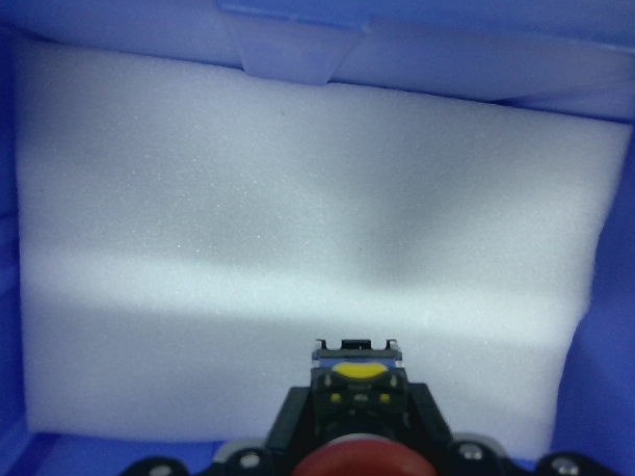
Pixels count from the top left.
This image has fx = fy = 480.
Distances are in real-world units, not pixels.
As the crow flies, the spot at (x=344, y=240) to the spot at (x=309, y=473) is 4.7 inches.
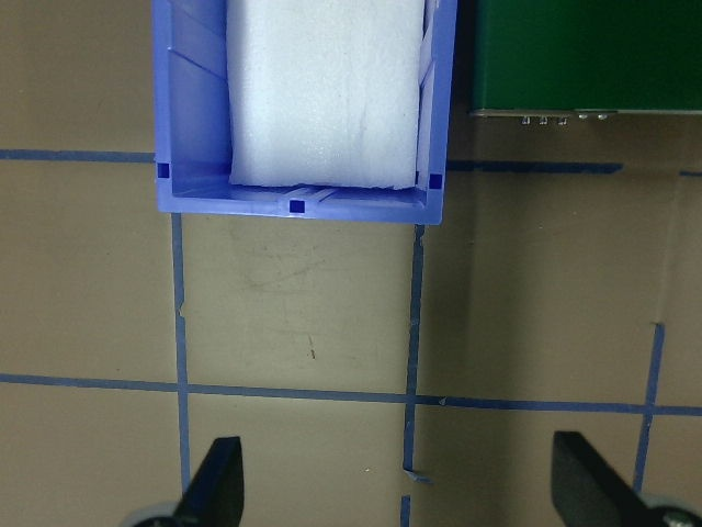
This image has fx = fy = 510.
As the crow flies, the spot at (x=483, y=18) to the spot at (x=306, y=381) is 14.6 inches.
